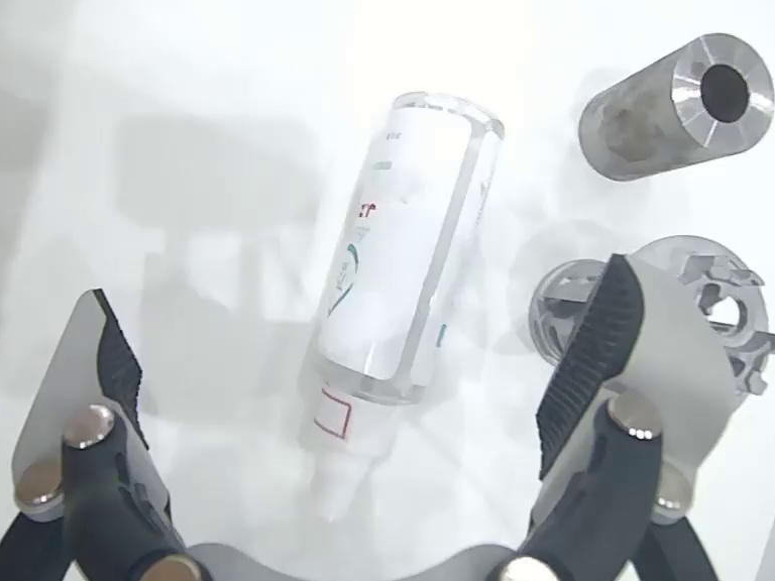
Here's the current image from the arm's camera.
Edge to edge, the bored steel cylinder at x=671, y=117 spans 3.5 cm.
Seen from the camera, the bored steel cylinder at x=671, y=117 lies at a depth of 14.5 cm.
